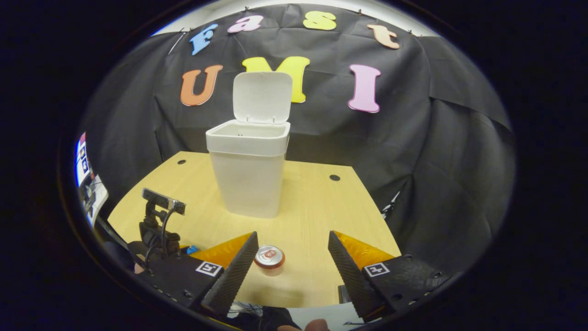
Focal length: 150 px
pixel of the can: <268, 257>
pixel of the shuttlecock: Not in the image.
